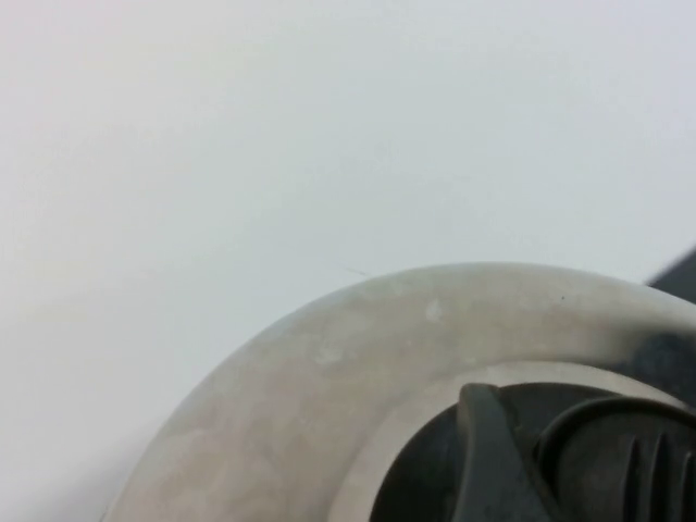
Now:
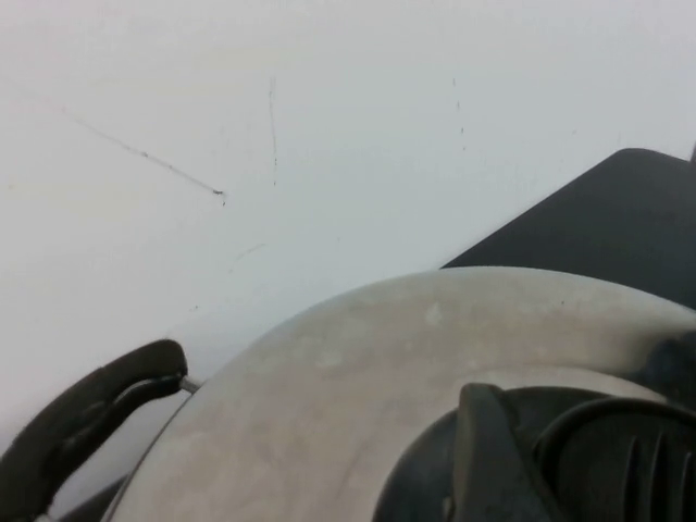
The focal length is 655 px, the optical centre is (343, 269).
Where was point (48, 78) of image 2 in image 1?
[313, 242]
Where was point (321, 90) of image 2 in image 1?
[483, 216]
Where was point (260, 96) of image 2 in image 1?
[441, 228]
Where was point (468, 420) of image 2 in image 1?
on the gripper
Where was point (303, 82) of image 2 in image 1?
[471, 213]
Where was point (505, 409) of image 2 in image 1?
on the gripper
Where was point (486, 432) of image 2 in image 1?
on the gripper
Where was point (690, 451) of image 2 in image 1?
on the gripper
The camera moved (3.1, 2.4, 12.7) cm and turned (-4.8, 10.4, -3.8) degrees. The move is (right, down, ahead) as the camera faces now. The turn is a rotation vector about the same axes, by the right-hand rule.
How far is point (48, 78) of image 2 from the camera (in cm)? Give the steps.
In image 1: (313, 242)
Lens distortion: small
With the camera's turn undone = (313, 242) rotated by (4.8, -10.4, 3.8) degrees = (195, 179)
Parallax in x = 195 - 48 = 147 px
Pixels from centre = 195 - 343 = -148 px
Depth = (focal length * move right - pixels from centre * move ahead) / parallax = (655 * 3.1 - (-148) * 12.7) / 147 = (2030.5 - (-1879.6)) / 147 = 3910.1 / 147 = 26.6 cm
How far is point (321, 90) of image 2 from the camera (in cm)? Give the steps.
In image 1: (483, 216)
Lens distortion: small
With the camera's turn undone = (483, 216) rotated by (4.8, -10.4, 3.8) degrees = (368, 167)
Parallax in y = 167 - 90 = 77 px
Pixels from centre = 167 - 269 = -102 px
Depth = (focal length * move down - pixels from centre * move ahead) / parallax = (655 * 2.4 - (-102) * 12.7) / 77 = (1572 - (-1295.4)) / 77 = 2867.4 / 77 = 37.2 cm
